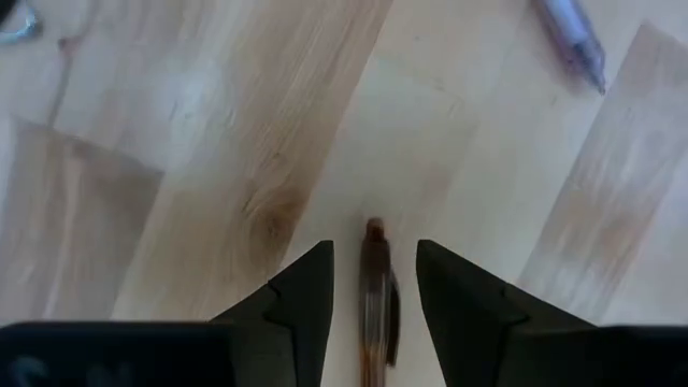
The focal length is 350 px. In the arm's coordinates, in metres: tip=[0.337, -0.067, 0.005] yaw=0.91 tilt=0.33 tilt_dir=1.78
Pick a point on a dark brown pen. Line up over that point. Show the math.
Dark brown pen: pixel (378, 306)
Where the gripper would land: (370, 250)
Offset right in the picture ~ 0.003 m
Offset up in the picture ~ -0.019 m
Picture right, in the arm's axes = (cos(yaw), sin(yaw)) = (cos(0.91), sin(0.91)) = (0.614, 0.790)
Picture up, in the arm's axes = (-sin(yaw), cos(yaw)) = (-0.790, 0.614)
Move = offset right * picture right + offset up * picture up = 0.003 * (0.614, 0.790) + (-0.019) * (-0.790, 0.614) = (0.017, -0.009) m
Target = tip + move = (0.337, -0.067) + (0.017, -0.009) = (0.354, -0.076) m
Length of the move = sqrt(0.017**2 + (-0.009)**2) = 0.019 m
Already lined up (within 0.02 m)? 0.019 < 0.02, so yes
